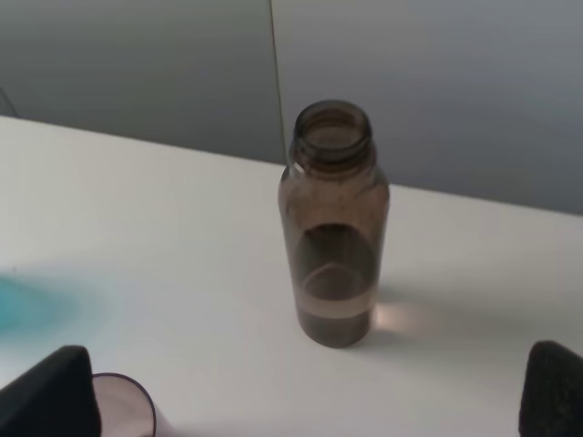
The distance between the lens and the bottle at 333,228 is 12.7 inches.
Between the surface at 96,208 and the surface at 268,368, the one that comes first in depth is the surface at 268,368.
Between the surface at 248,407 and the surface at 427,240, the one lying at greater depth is the surface at 427,240.
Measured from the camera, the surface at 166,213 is 20.7 inches away.
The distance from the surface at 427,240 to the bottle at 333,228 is 7.8 inches.
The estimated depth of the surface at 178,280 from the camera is 18.7 inches.
